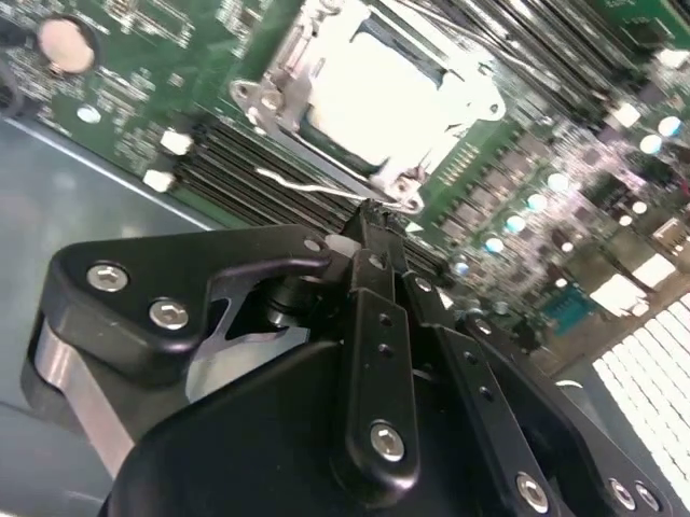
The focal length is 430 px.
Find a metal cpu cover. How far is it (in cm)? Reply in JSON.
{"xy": [339, 83], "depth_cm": 17.3}
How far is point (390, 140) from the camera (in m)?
0.186
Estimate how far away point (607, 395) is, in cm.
20.1
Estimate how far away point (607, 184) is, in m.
0.203
